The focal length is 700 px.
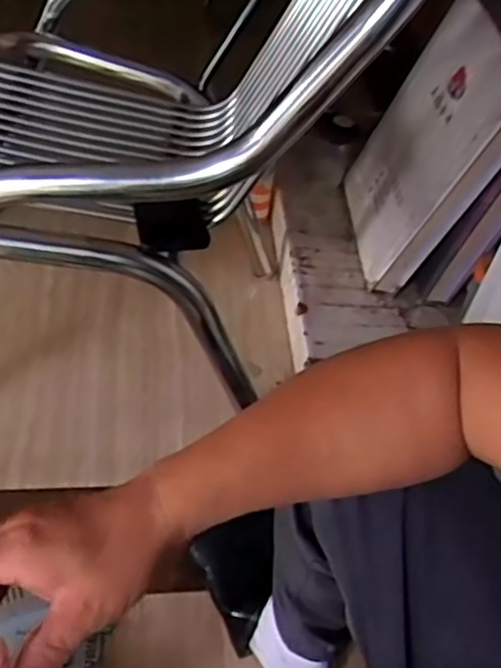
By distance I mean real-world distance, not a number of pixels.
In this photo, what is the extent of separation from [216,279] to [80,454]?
16.50 inches

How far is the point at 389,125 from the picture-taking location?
1369 mm

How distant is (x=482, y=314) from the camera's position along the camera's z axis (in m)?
0.78

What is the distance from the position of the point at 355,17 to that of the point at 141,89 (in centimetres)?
57.4

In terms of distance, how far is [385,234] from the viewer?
1236 mm

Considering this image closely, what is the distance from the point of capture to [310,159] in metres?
1.46

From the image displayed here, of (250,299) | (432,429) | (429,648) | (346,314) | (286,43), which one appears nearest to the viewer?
(432,429)

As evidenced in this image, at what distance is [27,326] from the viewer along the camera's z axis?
4.347 feet

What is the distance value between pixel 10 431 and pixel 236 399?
0.36 m

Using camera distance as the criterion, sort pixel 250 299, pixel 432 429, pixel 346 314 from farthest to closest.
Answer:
pixel 250 299 > pixel 346 314 > pixel 432 429

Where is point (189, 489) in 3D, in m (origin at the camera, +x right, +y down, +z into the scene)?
(-0.036, 0.091, 0.420)

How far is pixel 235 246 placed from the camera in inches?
50.96

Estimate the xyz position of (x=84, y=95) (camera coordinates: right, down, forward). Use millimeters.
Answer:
(-243, -349, 1011)

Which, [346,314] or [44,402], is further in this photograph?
[346,314]

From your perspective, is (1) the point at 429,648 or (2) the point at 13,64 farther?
(2) the point at 13,64

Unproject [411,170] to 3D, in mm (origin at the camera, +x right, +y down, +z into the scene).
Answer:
(283, -288, 1221)

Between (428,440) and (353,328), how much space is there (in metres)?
0.74

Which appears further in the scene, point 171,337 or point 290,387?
point 171,337

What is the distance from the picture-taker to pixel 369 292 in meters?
1.25

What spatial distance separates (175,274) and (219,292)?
1.598ft

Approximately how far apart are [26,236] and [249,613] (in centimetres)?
50.5

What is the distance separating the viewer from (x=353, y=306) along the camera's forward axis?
3.991 feet

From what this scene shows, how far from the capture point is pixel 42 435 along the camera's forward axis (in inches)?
41.79
